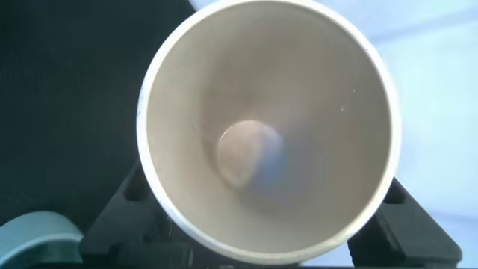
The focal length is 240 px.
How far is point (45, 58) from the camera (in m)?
0.236
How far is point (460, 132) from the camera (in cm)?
32.9
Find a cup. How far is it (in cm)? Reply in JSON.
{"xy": [299, 89], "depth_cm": 10.8}
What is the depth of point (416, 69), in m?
0.331
